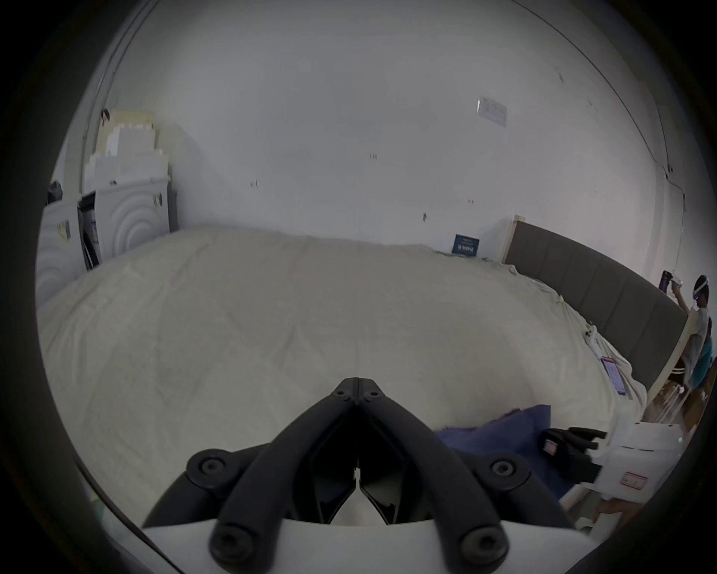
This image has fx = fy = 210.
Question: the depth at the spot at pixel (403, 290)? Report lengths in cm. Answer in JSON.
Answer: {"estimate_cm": 59.3}

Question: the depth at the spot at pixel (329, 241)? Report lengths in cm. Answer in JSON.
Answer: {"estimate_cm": 97.1}

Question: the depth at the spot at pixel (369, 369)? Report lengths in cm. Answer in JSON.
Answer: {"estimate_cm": 32.3}

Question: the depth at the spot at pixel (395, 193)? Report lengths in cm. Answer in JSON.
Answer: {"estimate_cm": 105.2}

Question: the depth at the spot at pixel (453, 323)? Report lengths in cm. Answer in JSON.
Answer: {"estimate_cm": 47.1}

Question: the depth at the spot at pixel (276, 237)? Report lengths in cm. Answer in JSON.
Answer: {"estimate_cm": 93.8}

